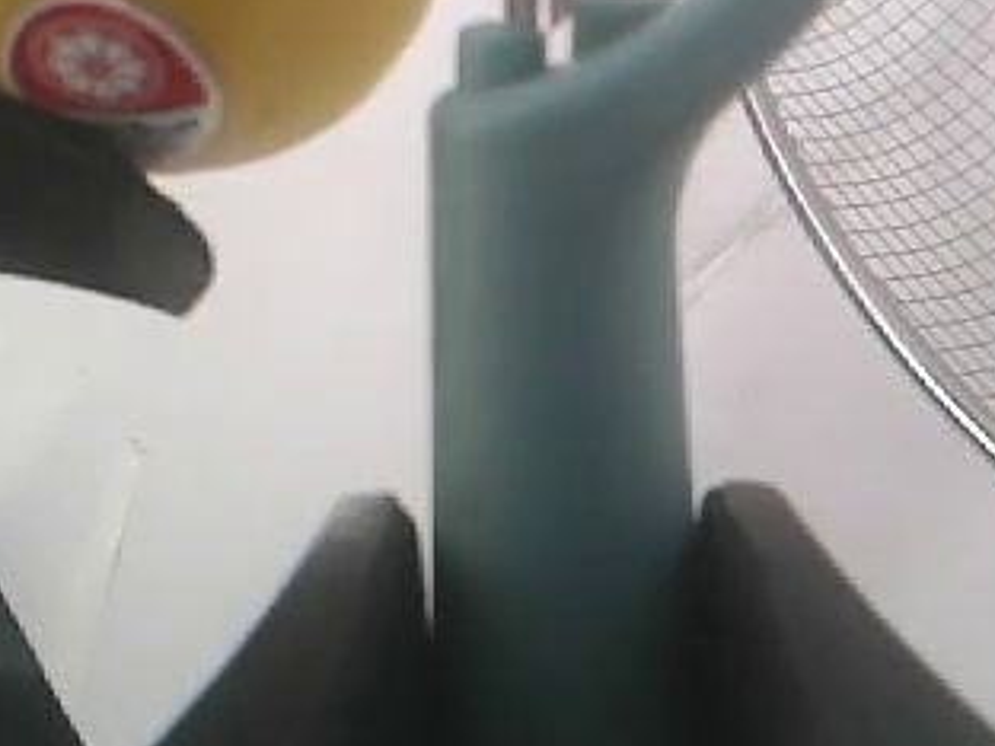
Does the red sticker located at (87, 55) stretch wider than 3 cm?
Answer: No.
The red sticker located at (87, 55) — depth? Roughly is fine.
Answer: 5 in.
